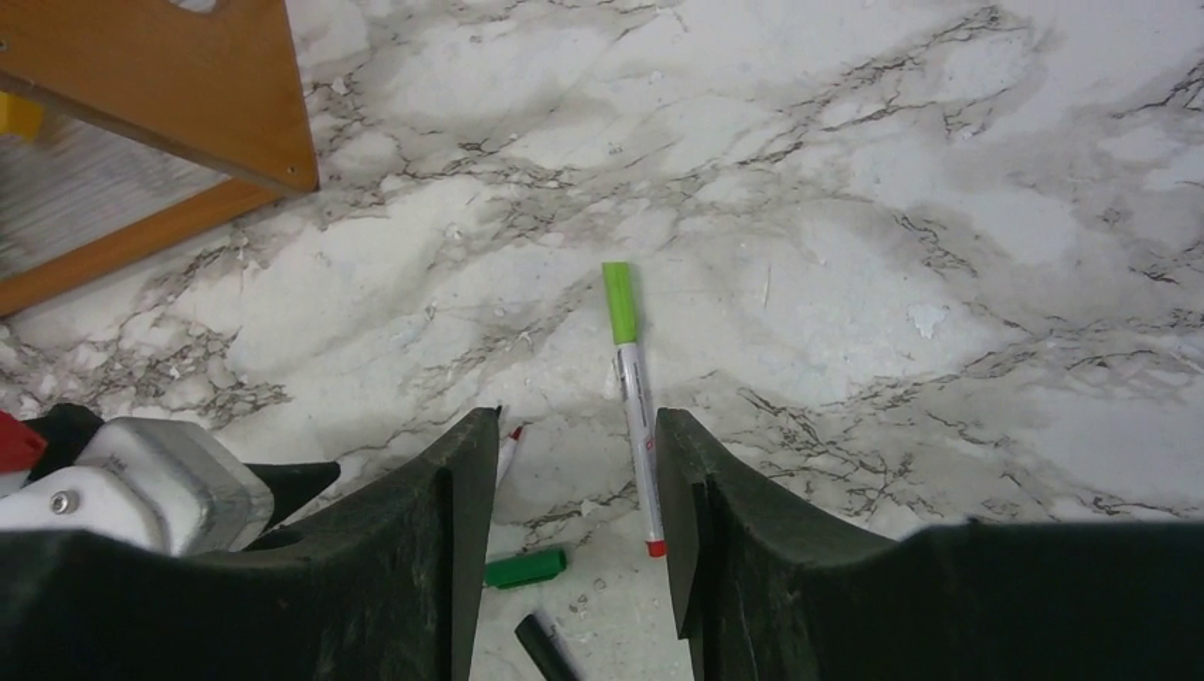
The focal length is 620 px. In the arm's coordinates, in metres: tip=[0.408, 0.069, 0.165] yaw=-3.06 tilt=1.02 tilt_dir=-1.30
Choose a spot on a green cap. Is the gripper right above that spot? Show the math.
Green cap: pixel (616, 270)
Going straight down, the gripper lands at: (682, 417)
Gap right in the image ≈ -0.027 m
Gap up in the image ≈ 0.070 m
Image right, in the arm's axes = (cos(yaw), sin(yaw)) = (cos(-3.06), sin(-3.06)) = (-0.997, -0.082)
Image up, in the arm's axes = (-sin(yaw), cos(yaw)) = (0.082, -0.997)
Move = gap right × image right + gap up × image up = -0.027 × (-0.997, -0.082) + 0.070 × (0.082, -0.997) = (0.033, -0.068) m
Target = tip + move = (0.408, 0.069) + (0.033, -0.068) = (0.441, 0.001) m
Distance to move = √(0.033² + (-0.068)²) = 0.076 m
Lined up (within 0.02 m)? 0.076 ≥ 0.02, so no
